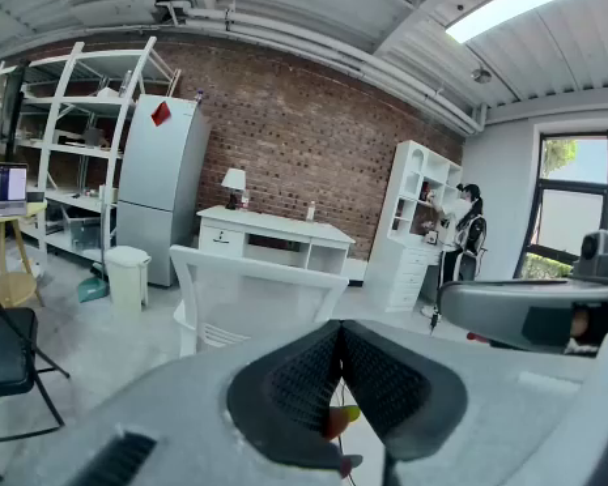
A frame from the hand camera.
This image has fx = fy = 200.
Let me know the depth of the point at (185, 183).
Answer:
1.54m
How far back from the lens is the point at (436, 186)?
Answer:
2.07m
In this picture, how far from the camera is the point at (203, 281)?
Answer:
0.49m
Say how far the point at (402, 235) is from the point at (436, 186).
Answer:
0.80m
Need depth of the point at (322, 72) from the camera.
Answer:
1.77m
